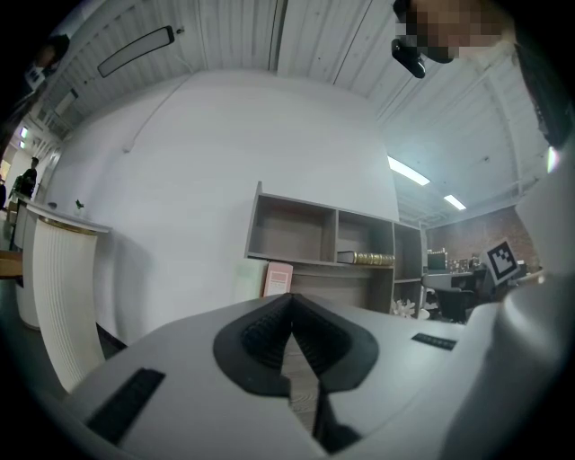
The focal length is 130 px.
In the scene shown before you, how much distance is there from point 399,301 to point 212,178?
108.6 centimetres

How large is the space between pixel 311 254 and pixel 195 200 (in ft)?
1.916

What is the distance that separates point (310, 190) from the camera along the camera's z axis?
657mm

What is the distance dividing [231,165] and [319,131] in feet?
1.990

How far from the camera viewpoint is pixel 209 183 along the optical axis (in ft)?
1.889

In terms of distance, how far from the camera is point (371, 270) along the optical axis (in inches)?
23.85

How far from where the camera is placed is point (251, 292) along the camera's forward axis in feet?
0.895

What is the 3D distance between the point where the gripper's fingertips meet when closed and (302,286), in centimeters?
48.5

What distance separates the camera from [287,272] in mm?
303

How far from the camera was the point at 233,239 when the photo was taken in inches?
21.34

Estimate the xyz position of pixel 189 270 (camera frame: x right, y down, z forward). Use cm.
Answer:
(-42.3, 18.2, 48.0)

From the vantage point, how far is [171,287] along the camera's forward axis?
44.7 cm

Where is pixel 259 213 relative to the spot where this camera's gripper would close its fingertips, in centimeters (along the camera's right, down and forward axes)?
(-13.9, -11.5, 46.4)

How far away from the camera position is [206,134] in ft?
2.073

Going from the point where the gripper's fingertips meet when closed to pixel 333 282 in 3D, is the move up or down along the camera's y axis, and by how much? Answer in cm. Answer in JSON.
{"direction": "down", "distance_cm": 19.6}

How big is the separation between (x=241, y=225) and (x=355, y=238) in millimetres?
545

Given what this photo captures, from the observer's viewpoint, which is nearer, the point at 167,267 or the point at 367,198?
the point at 167,267

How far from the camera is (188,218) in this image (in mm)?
524

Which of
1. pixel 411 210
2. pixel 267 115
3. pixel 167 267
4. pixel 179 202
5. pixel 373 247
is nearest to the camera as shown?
pixel 167 267

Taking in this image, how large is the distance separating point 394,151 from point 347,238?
230.3cm

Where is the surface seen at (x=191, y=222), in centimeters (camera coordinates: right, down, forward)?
(-43.3, -2.3, 52.4)

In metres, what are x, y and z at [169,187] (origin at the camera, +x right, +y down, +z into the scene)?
(-0.604, -0.203, 0.534)

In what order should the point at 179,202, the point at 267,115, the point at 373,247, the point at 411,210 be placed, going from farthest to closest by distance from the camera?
the point at 411,210, the point at 267,115, the point at 373,247, the point at 179,202

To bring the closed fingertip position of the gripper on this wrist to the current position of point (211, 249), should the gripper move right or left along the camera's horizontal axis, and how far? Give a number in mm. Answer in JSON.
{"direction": "left", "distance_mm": 334}

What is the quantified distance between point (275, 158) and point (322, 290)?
68.7cm

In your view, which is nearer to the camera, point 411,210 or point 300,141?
point 300,141

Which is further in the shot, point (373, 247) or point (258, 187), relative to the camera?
point (373, 247)
